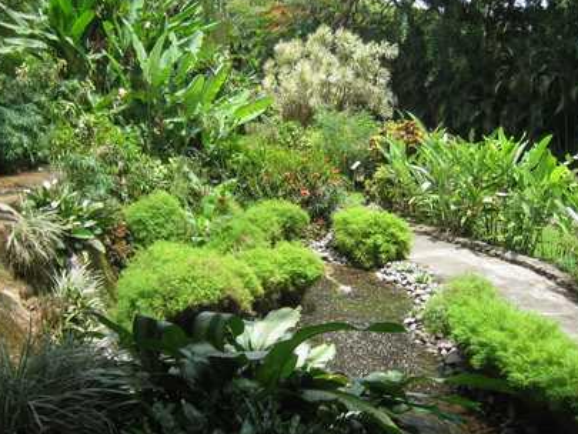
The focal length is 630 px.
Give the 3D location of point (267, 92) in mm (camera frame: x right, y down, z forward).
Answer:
(-504, -2928, 14687)

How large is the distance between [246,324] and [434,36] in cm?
1421

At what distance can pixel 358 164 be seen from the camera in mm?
12193

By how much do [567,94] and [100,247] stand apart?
1151cm

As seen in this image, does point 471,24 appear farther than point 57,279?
Yes

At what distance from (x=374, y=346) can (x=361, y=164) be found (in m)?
6.60

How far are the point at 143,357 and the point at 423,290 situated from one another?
5408 mm

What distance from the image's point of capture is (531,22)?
1527 centimetres

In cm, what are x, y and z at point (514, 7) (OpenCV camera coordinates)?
(560, -521, 1569)

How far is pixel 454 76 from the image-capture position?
1665cm

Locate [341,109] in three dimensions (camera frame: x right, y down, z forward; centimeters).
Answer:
(125, -257, 1496)

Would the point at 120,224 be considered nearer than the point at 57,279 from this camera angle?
No

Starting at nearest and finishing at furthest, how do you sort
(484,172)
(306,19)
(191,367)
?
(191,367)
(484,172)
(306,19)

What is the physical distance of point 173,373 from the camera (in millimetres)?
2896

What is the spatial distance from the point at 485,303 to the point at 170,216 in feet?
11.3

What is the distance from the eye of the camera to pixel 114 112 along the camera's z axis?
857cm

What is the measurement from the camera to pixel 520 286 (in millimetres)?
7882

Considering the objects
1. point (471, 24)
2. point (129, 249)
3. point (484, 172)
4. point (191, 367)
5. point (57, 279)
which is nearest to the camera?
point (191, 367)

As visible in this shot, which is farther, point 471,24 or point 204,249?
point 471,24

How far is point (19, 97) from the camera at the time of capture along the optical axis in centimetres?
765

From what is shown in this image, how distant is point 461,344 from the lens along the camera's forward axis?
5750 mm

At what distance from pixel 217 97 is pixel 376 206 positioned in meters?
3.34

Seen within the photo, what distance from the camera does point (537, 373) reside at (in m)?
4.75
